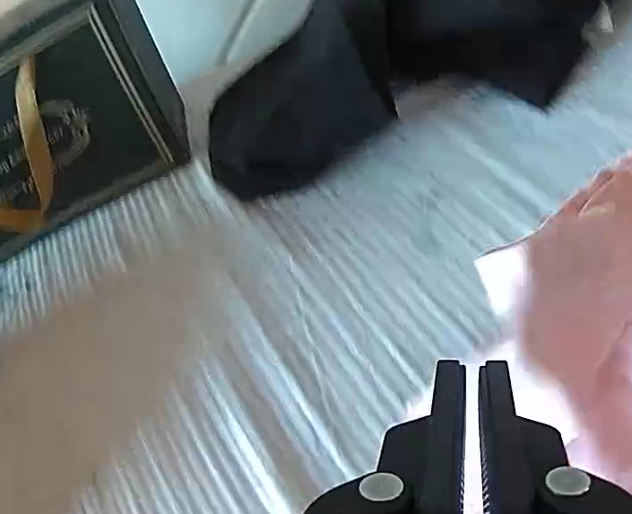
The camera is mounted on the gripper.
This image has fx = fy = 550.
(1) How far is the point at (416, 21) beyond the point at (213, 474) as seen from the camera?
Solution: My estimate is 8.2 cm.
(2) How far does the camera sit from the point at (377, 264)?
Solution: Depth: 34.4 cm.
(3) What is the depth value of the point at (501, 488)?
Solution: Approximately 7.6 cm.
